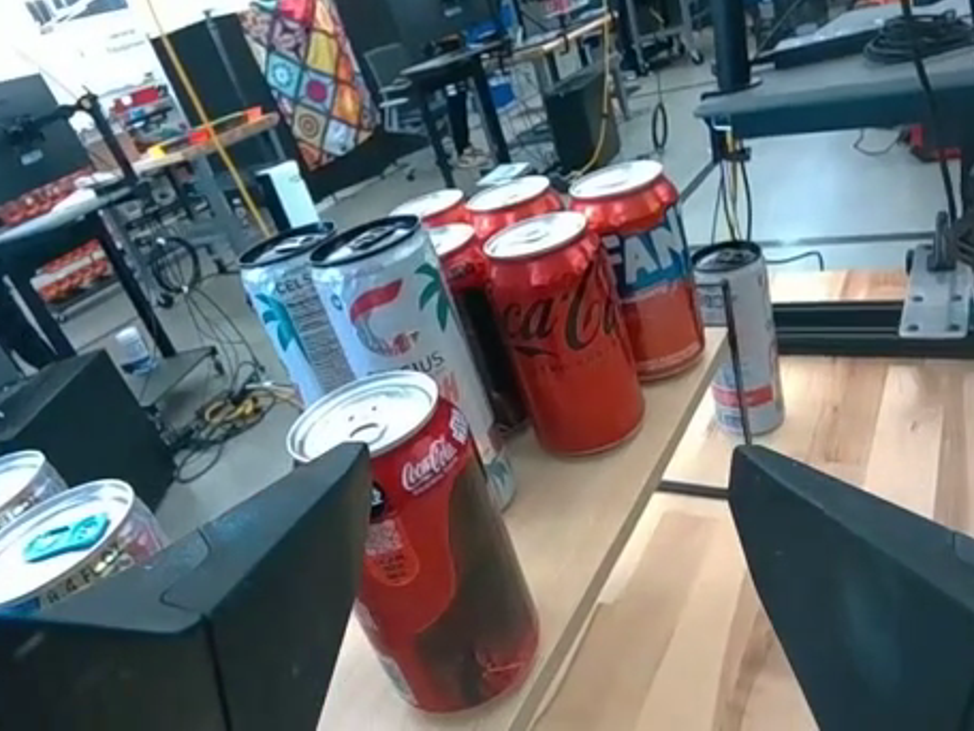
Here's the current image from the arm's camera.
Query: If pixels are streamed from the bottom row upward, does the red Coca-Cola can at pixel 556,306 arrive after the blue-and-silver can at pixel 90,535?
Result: yes
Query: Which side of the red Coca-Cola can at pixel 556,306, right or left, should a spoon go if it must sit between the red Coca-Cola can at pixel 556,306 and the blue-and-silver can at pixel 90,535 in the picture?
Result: left
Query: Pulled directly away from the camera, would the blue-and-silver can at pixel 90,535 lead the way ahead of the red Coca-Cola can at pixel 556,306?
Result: no
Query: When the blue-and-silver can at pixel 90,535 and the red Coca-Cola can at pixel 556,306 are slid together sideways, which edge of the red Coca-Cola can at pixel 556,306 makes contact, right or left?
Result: left
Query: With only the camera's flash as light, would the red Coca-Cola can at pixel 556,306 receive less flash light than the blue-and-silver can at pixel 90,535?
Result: yes
